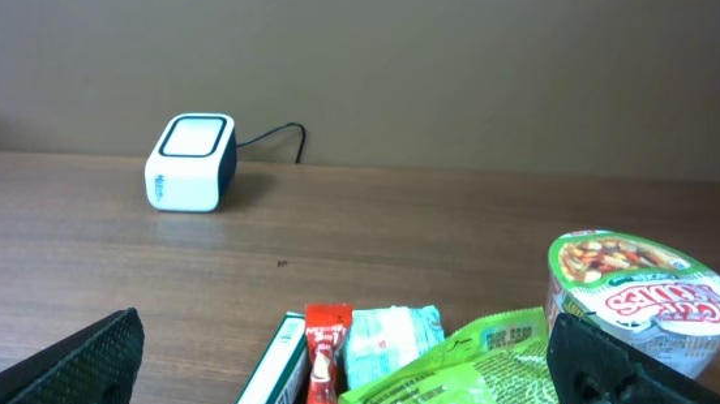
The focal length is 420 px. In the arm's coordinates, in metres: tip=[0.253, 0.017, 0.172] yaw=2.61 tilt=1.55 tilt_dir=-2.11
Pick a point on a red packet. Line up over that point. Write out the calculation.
Red packet: pixel (328, 316)
Going straight down, the gripper lands: below the image
Gap right in the image ≈ -0.011 m
Gap up in the image ≈ 0.159 m
Image right, in the arm's axes = (cos(yaw), sin(yaw)) = (cos(2.61), sin(2.61)) = (-0.862, 0.507)
Image up, in the arm's axes = (-sin(yaw), cos(yaw)) = (-0.507, -0.862)
Move = gap right * image right + gap up * image up = -0.011 * (-0.862, 0.507) + 0.159 * (-0.507, -0.862) = (-0.071, -0.143) m
New position = tip + move = (0.253, 0.017) + (-0.071, -0.143) = (0.182, -0.126) m
Distance to move = sqrt((-0.071)^2 + (-0.143)^2) = 0.160 m
Lined up to begin with (within 0.02 m)? 0.160 >= 0.02, so no
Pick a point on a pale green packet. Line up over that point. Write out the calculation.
Pale green packet: pixel (481, 373)
Going straight down, the gripper lands: below the image
Gap right in the image ≈ 0.076 m
Gap up in the image ≈ 0.092 m
Image right, in the arm's axes = (cos(yaw), sin(yaw)) = (cos(2.61), sin(2.61)) = (-0.862, 0.507)
Image up, in the arm's axes = (-sin(yaw), cos(yaw)) = (-0.507, -0.862)
Move = gap right * image right + gap up * image up = 0.076 * (-0.862, 0.507) + 0.092 * (-0.507, -0.862) = (-0.112, -0.041) m
New position = tip + move = (0.253, 0.017) + (-0.112, -0.041) = (0.141, -0.024) m
Distance to move = sqrt((-0.112)^2 + (-0.041)^2) = 0.119 m
Lined up to begin with (within 0.02 m)? 0.119 >= 0.02, so no
